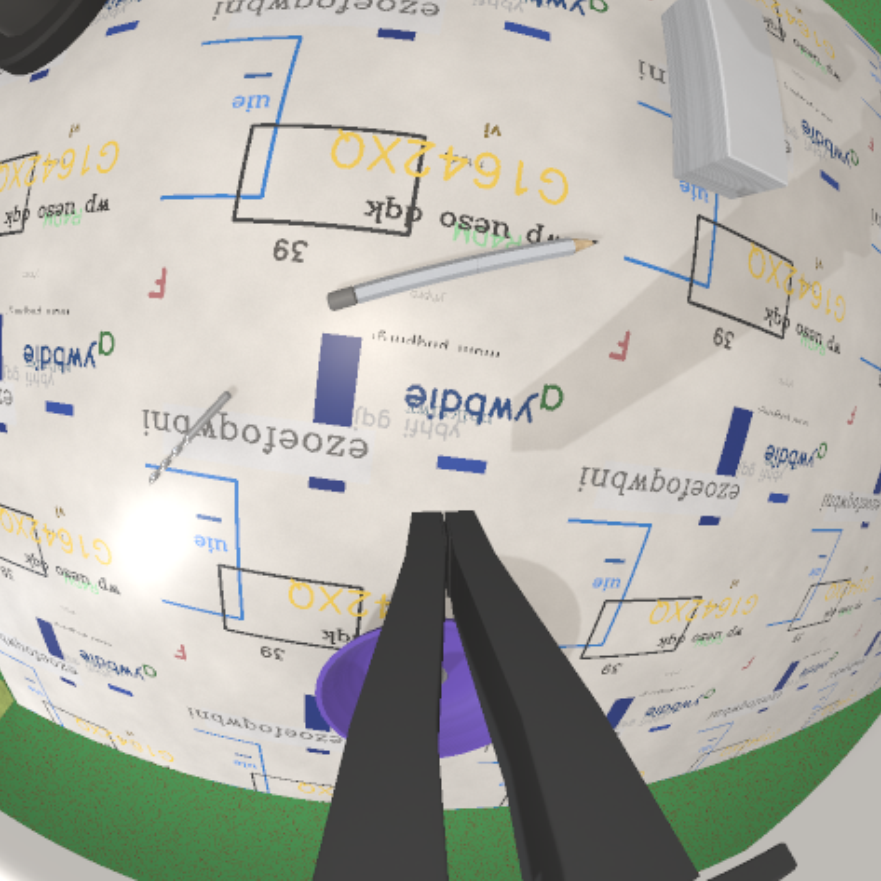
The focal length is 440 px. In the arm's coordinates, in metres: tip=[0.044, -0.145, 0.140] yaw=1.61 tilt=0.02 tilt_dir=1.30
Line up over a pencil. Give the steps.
Pencil: at (455, 271)
Going straight down, the gripper lands at: (433, 491)
Offset right in the image ≈ 0.009 m
Offset up in the image ≈ 0.092 m
Image right, in the arm's axes = (cos(yaw), sin(yaw)) = (cos(1.61), sin(1.61)) = (-0.039, 0.999)
Image up, in the arm's axes = (-sin(yaw), cos(yaw)) = (-0.999, -0.039)
Move = offset right * image right + offset up * image up = 0.009 * (-0.039, 0.999) + 0.092 * (-0.999, -0.039) = (-0.092, 0.005) m
Target = tip + move = (0.044, -0.145) + (-0.092, 0.005) = (-0.048, -0.140) m
Length of the move = sqrt((-0.092)^2 + 0.005^2) = 0.092 m
Lined up before moving (within 0.02 m)? 0.092 >= 0.02, so no
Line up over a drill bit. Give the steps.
Drill bit: at (192, 433)
Going straight down, the gripper lands at: (433, 491)
Offset right in the image ≈ -0.104 m
Offset up in the image ≈ 0.030 m
Image right, in the arm's axes = (cos(yaw), sin(yaw)) = (cos(1.61), sin(1.61)) = (-0.039, 0.999)
Image up, in the arm's axes = (-sin(yaw), cos(yaw)) = (-0.999, -0.039)
Move = offset right * image right + offset up * image up = -0.104 * (-0.039, 0.999) + 0.030 * (-0.999, -0.039) = (-0.026, -0.105) m
Target = tip + move = (0.044, -0.145) + (-0.026, -0.105) = (0.018, -0.250) m
Length of the move = sqrt((-0.026)^2 + (-0.105)^2) = 0.108 m
Lined up before moving (within 0.02 m)? 0.108 >= 0.02, so no
